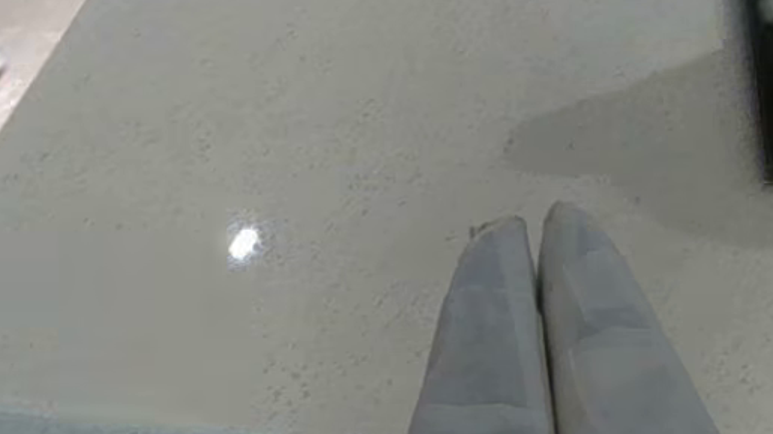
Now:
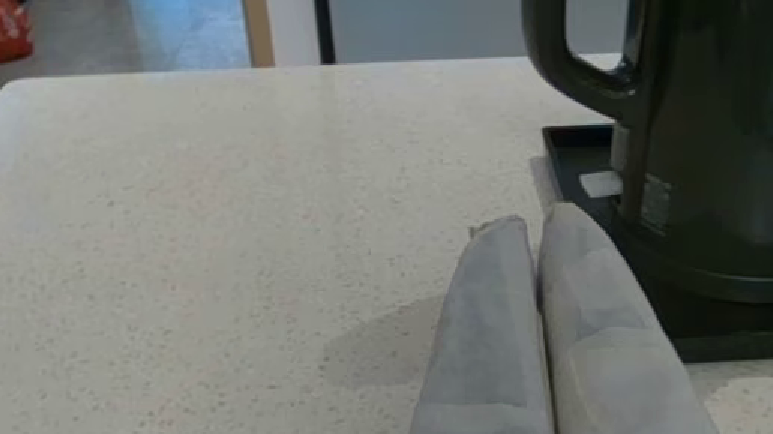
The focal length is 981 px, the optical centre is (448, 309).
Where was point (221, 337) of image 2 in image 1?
[416, 113]
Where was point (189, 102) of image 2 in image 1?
out of view
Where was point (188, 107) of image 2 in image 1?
out of view
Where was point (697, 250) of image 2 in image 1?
out of view
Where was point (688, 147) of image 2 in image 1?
out of view
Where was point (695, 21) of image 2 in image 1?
out of view
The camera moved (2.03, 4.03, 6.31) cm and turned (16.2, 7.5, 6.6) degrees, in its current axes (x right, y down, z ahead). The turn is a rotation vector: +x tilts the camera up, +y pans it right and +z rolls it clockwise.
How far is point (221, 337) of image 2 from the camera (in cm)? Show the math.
Match in image 1: (416, 113)
Lens distortion: small
With the camera's turn undone = (416, 113) rotated by (-16.2, -7.5, -6.6) degrees = (281, 405)
Parallax in y = 405 - 337 = 68 px
Pixels from centre = 405 - 309 = 96 px
Depth = (focal length × move down - pixels from centre × move ahead) / parallax = (981 × 4.03 - 96 × 6.31) / 68 = (3953.43 - 605.76) / 68 = 3347.67 / 68 = 49.2 cm
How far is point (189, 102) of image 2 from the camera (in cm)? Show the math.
Match in image 1: out of view, so can't triangulate
Estimated depth ≈ 75.8 cm
